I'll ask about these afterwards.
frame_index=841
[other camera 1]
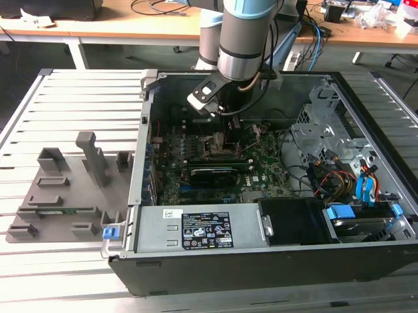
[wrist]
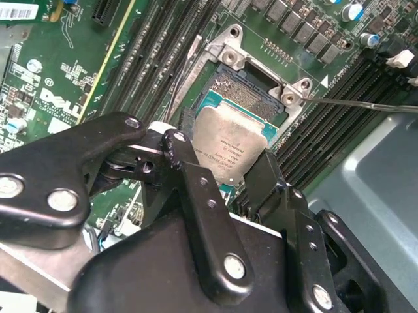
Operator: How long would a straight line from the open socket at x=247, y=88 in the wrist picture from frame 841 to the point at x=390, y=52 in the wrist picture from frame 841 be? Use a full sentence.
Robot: The open socket at x=247, y=88 in the wrist picture from frame 841 and the point at x=390, y=52 in the wrist picture from frame 841 sit about 81mm from each other.
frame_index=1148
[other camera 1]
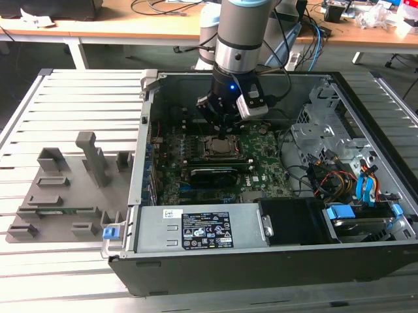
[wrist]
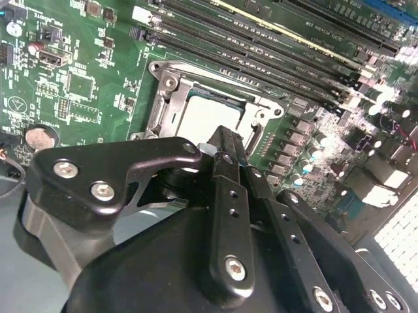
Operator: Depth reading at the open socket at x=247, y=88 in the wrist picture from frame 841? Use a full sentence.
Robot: In camera coordinates, the open socket at x=247, y=88 in the wrist picture from frame 841 has a depth of 166mm.
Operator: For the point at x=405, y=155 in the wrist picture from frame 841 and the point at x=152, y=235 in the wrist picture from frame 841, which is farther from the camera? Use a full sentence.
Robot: From the camera's viewpoint, the farther of the point at x=405, y=155 in the wrist picture from frame 841 and the point at x=152, y=235 in the wrist picture from frame 841 is the point at x=405, y=155 in the wrist picture from frame 841.
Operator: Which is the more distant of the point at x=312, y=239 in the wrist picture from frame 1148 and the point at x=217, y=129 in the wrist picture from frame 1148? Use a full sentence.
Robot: Out of the point at x=312, y=239 in the wrist picture from frame 1148 and the point at x=217, y=129 in the wrist picture from frame 1148, the one further from the camera is the point at x=217, y=129 in the wrist picture from frame 1148.
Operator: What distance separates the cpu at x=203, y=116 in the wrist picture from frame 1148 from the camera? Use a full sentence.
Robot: The distance from the camera to the cpu at x=203, y=116 in the wrist picture from frame 1148 is 189mm.
